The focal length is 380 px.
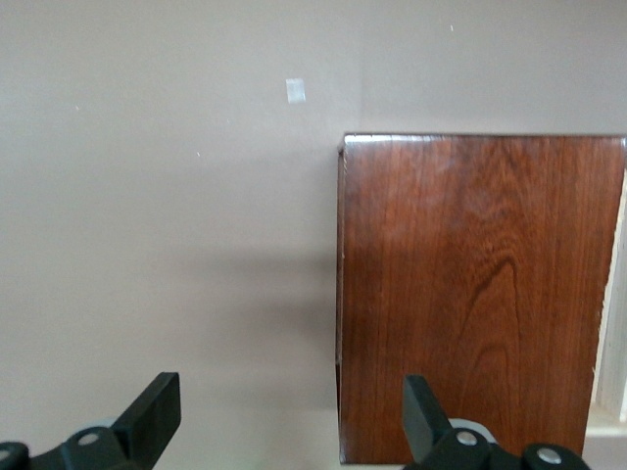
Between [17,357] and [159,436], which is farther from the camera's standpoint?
[17,357]

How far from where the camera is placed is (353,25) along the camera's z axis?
1.686ft

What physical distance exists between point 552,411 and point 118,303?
59.3cm

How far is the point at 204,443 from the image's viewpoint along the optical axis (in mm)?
630

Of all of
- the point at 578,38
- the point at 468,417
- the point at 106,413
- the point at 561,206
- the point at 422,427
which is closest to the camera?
the point at 422,427

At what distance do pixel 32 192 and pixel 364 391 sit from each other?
550 mm

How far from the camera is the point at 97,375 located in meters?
0.611

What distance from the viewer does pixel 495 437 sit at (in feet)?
1.294

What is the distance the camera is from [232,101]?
53.3cm

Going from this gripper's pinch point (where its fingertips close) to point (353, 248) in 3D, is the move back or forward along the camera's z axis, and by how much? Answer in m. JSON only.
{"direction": "forward", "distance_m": 0.193}

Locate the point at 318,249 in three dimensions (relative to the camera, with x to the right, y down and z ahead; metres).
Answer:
(0.003, 0.015, 0.569)

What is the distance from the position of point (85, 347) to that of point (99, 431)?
0.592m

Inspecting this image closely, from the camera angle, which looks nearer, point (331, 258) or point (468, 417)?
point (468, 417)

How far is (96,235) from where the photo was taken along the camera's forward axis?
0.570 m

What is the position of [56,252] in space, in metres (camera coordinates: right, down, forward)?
(-0.398, 0.020, 0.575)

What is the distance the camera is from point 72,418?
62.6 centimetres

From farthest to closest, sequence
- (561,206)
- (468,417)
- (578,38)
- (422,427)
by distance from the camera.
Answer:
(578,38) → (468,417) → (561,206) → (422,427)

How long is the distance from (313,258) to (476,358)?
0.271 metres

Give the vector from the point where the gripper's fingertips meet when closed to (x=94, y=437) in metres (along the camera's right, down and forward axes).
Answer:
(-0.051, -0.008, -0.061)

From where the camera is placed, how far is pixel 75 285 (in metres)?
0.584

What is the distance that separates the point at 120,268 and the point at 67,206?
121mm

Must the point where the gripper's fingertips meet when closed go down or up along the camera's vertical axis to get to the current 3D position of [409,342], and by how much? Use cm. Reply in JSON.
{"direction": "down", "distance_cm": 3.9}

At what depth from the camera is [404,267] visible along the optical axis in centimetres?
36.0

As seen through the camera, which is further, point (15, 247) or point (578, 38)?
point (15, 247)

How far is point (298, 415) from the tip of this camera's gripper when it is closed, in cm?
50.9

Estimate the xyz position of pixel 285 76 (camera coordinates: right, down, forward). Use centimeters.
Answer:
(-4.3, -22.6, 52.6)

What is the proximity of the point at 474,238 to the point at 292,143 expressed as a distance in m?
0.296
